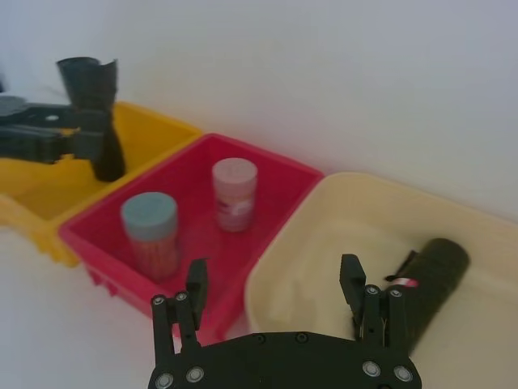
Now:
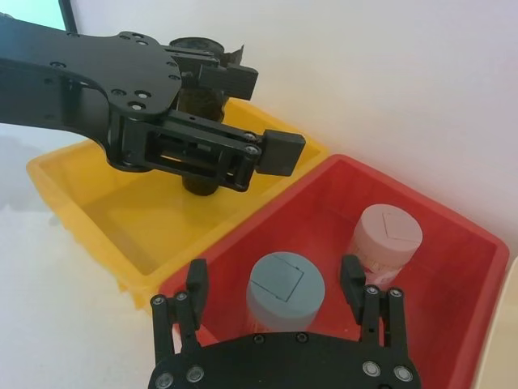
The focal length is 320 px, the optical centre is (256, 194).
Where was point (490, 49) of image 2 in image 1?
[283, 43]
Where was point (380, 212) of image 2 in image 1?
[227, 162]
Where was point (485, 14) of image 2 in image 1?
[273, 21]
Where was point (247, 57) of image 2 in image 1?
[138, 70]
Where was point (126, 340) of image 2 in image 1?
[46, 284]
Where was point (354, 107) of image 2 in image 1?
[220, 97]
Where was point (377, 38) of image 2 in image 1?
[220, 44]
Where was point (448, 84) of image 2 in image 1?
[270, 70]
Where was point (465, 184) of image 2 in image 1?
[302, 141]
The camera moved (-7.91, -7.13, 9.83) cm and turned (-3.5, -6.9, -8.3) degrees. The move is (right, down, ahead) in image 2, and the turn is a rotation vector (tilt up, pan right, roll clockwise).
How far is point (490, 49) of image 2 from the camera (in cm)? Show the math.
Match in image 1: (283, 43)
Lens distortion: small
Without the rotation = (283, 43) rotated by (3.5, 6.9, 8.3) degrees = (348, 23)
Parallax in x = 348 - 490 = -142 px
Pixels from centre = 348 - 256 = 92 px
Depth = (focal length × move right - pixels from centre × move ahead) / parallax = (320 × (-7.91) - 92 × 9.83) / (-142) = (-2531.2 - 904.36) / (-142) = -3435.56 / (-142) = 24.2 cm
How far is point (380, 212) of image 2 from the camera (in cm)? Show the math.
Match in image 1: (227, 162)
Lens distortion: small
Without the rotation = (227, 162) rotated by (3.5, 6.9, 8.3) degrees = (272, 141)
Parallax in x = 272 - 380 = -108 px
Pixels from centre = 272 - 256 = 16 px
Depth = (focal length × move right - pixels from centre × move ahead) / parallax = (320 × (-7.91) - 16 × 9.83) / (-108) = (-2531.2 - 157.28) / (-108) = -2688.48 / (-108) = 24.9 cm
